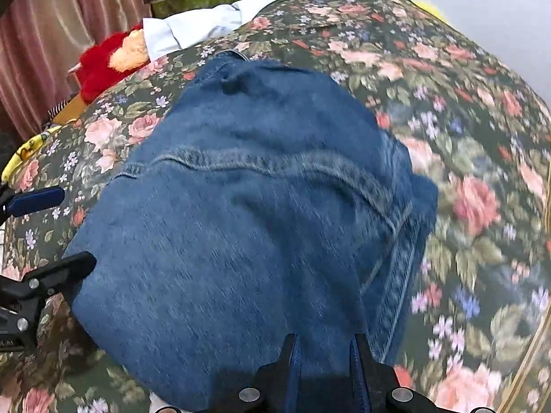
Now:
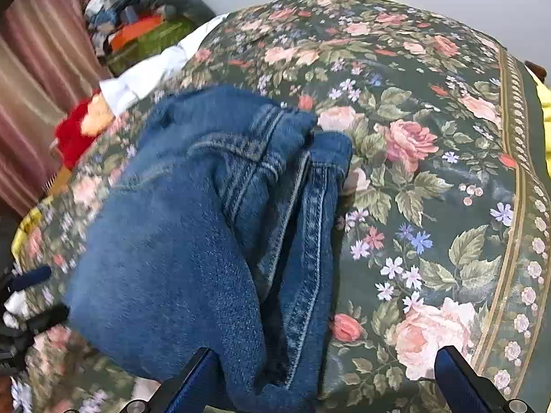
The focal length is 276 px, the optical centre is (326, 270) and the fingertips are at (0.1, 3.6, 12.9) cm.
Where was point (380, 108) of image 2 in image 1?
[455, 156]
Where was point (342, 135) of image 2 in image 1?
[434, 184]
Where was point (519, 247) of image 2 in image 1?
[546, 332]
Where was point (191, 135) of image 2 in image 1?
[288, 132]
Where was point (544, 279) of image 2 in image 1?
out of view
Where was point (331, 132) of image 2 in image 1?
[424, 178]
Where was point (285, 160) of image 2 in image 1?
[401, 215]
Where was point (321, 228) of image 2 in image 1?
[406, 288]
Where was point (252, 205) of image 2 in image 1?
[363, 262]
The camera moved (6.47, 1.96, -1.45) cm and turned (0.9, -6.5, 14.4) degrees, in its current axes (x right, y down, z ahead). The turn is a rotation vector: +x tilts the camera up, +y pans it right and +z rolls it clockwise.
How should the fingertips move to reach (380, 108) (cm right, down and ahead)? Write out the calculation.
In image 1: (455, 156)
Lens distortion: too large to triangulate
Estimated depth ~ 22.4 cm
Right of the camera ~ 5.1 cm
Down from the camera ~ -15.2 cm
Offset = (right, down, depth) - fingertips = (5.1, -15.2, 22.4) - (0.1, 3.6, 12.9) = (5.0, -18.8, 9.5) cm
Would the fingertips close on that exact spot? no
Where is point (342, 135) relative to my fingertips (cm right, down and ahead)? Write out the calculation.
In image 1: (434, 184)
Lens distortion: noticeable, but triangulation still works here
Without the rotation = (434, 184) rotated by (-0.9, 6.5, -14.4) degrees = (445, 156)
Parallax in x = 445 - 342 = 103 px
Pixels from centre = 445 - 326 = 119 px
Depth = (focal length * move right - pixels from centre * move ahead) / parallax = (276 * 6.47 - 119 * (-1.45)) / 103 = (1785.72 - (-172.55)) / 103 = 1958.27 / 103 = 19.0 cm
Right of the camera ~ 1.3 cm
Down from the camera ~ -10.2 cm
Offset = (right, down, depth) - fingertips = (1.3, -10.2, 19.0) - (0.1, 3.6, 12.9) = (1.2, -13.8, 6.1) cm
Would the fingertips close on that exact spot? no
